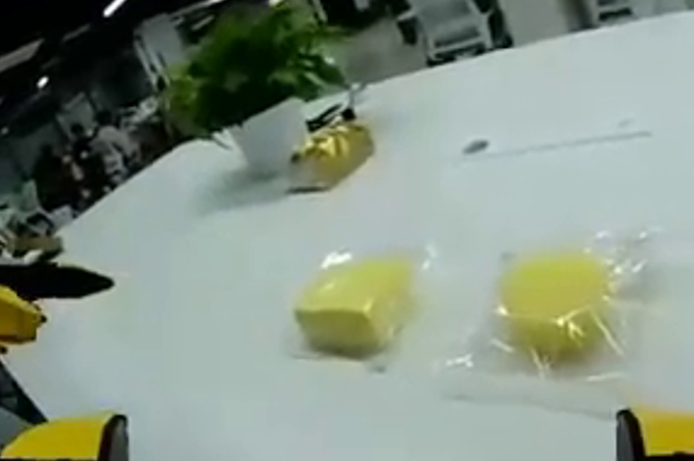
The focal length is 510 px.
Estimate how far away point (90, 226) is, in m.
1.497
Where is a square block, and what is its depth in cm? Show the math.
Location: (357, 302)
Edges: (294, 305), (411, 305)
Apparent size = 411 - 294 = 117 px
Real size ≈ 10.1 cm
Distance from the camera = focal length · real size / apparent size = 510 · 10.1 / 117 = 44.0 cm
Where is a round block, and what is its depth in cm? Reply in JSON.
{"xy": [556, 299], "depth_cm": 31.9}
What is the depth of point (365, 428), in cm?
33.5
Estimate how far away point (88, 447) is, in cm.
8.2
